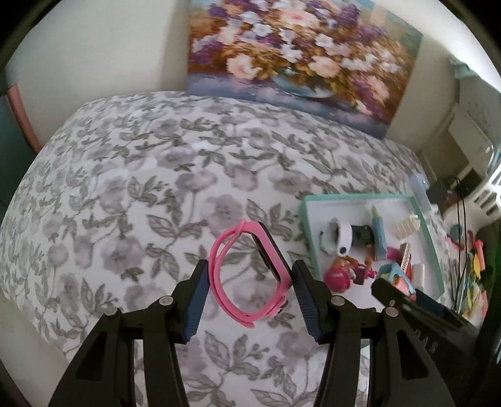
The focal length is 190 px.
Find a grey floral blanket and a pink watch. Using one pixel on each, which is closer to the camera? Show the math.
Grey floral blanket: pixel (129, 194), depth ≈ 27.7 cm
Pink watch: pixel (268, 250), depth ≈ 12.3 cm
Comparison: 12.3 < 27.7
Closer: pink watch
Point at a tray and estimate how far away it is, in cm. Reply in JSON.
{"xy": [317, 209], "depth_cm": 29.5}
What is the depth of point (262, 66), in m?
0.370
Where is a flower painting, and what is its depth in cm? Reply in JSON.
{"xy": [340, 61], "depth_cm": 31.5}
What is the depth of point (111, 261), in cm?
22.1
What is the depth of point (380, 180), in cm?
35.9
